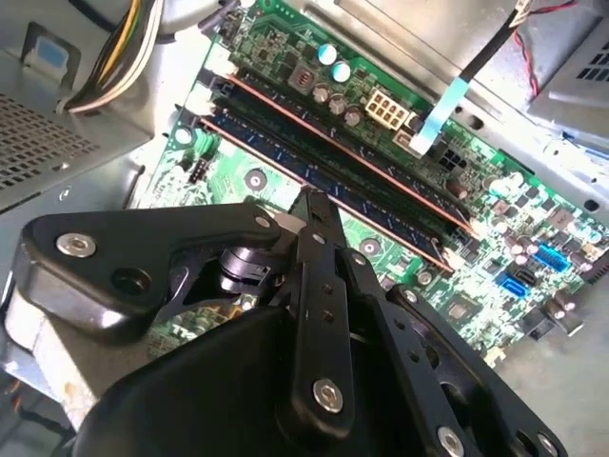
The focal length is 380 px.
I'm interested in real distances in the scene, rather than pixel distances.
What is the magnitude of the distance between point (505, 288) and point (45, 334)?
22.4 cm

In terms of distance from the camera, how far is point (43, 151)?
0.472 feet

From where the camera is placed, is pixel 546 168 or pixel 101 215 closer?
pixel 101 215

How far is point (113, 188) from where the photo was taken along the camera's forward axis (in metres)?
0.19

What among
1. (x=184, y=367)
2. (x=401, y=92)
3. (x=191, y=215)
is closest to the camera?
(x=184, y=367)

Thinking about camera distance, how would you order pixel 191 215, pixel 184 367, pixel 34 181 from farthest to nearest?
pixel 34 181 > pixel 191 215 > pixel 184 367

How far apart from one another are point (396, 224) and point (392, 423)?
129mm

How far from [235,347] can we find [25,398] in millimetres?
204

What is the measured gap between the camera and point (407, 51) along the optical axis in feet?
0.61

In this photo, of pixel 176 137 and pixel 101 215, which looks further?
pixel 176 137

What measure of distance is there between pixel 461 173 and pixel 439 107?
0.142 feet

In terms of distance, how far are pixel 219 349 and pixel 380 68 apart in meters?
0.15

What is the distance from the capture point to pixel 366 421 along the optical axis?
0.07 metres

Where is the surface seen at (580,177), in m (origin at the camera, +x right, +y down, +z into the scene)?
(0.155, -0.028, 0.208)

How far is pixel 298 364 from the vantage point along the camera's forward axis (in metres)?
0.07

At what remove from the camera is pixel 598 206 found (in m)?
0.21

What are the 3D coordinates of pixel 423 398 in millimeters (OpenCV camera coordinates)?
(23, 32, 70)

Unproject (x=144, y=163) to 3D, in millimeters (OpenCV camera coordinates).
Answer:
(-89, -36, 210)

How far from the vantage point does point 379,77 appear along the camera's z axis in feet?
0.59

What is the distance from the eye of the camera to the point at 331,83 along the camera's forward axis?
0.18 meters

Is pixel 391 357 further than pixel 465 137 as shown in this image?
No

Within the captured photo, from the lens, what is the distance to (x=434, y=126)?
16.9cm

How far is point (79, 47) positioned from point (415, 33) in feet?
0.56
